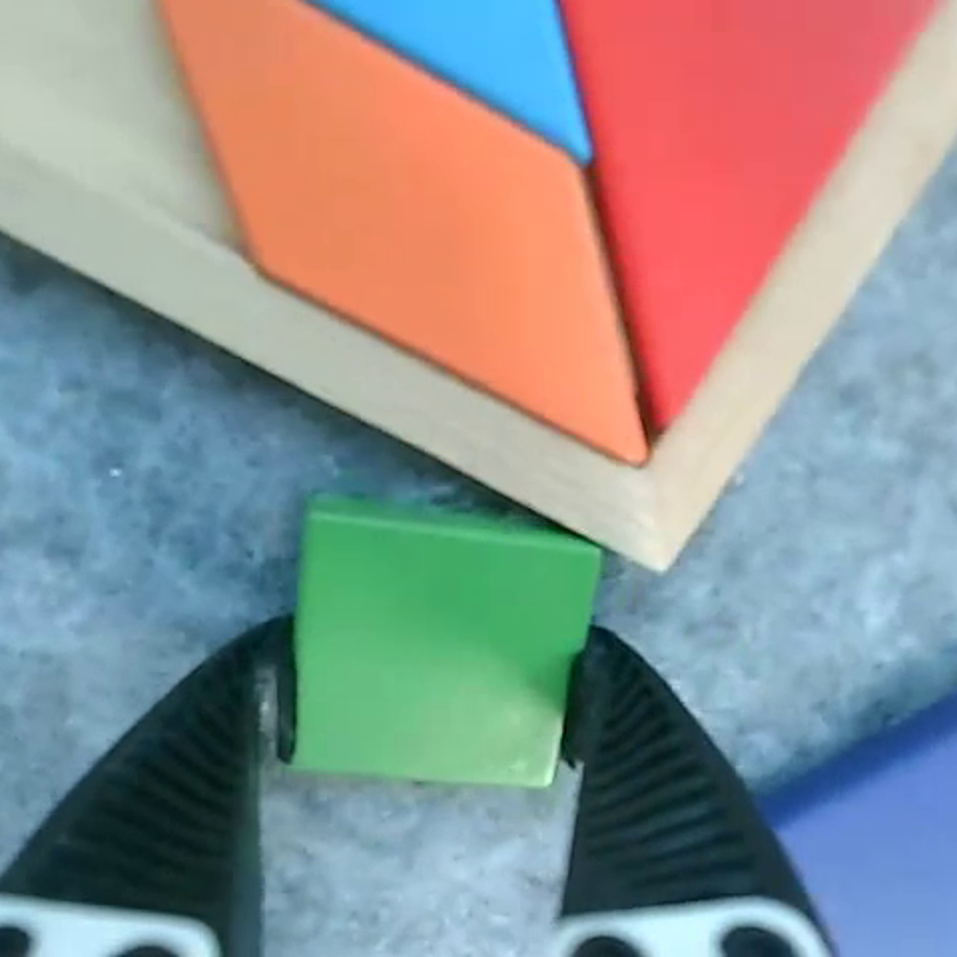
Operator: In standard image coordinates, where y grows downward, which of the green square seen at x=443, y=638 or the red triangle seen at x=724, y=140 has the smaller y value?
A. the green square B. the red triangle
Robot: B
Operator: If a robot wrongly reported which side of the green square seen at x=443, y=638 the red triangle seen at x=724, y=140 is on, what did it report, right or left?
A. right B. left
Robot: B
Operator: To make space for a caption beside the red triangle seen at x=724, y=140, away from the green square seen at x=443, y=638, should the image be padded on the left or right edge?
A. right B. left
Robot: A
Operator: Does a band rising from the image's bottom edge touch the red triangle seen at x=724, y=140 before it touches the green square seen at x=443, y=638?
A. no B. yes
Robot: A
